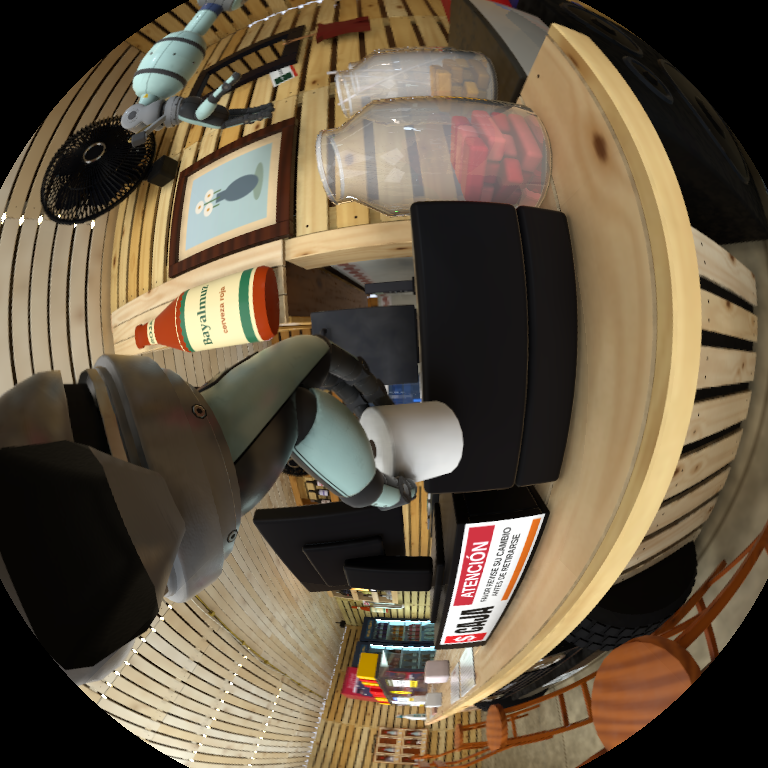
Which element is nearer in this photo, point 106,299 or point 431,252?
point 431,252

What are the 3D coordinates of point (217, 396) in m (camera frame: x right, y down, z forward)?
(-0.047, 0.004, 0.062)

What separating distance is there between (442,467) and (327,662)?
16.769ft

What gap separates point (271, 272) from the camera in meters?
0.553

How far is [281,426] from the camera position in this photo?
7.1 cm

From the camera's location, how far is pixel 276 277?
0.590 m

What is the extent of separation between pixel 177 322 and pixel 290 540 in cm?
66.0

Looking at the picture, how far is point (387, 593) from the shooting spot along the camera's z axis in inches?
115.38

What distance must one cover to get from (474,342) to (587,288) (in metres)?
0.128

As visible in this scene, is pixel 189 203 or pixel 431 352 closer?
pixel 431 352

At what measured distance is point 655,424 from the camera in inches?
4.15

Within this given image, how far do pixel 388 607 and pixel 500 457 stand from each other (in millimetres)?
4494

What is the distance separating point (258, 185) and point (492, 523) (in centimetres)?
93.7

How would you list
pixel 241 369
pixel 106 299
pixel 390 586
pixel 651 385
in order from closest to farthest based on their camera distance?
pixel 241 369
pixel 651 385
pixel 390 586
pixel 106 299

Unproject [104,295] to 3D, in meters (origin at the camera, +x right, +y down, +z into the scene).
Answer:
(-1.353, -0.428, 0.670)

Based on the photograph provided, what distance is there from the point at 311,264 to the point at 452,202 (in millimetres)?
585

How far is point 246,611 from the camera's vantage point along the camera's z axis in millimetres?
1371

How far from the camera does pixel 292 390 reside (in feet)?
0.273

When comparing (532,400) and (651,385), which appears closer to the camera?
(651,385)

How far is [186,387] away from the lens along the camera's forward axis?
0.160ft

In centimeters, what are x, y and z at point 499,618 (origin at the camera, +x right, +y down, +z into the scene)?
(22.2, 45.1, 31.8)

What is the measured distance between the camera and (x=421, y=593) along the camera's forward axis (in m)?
3.047

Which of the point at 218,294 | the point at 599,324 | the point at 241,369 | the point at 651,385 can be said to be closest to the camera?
the point at 241,369
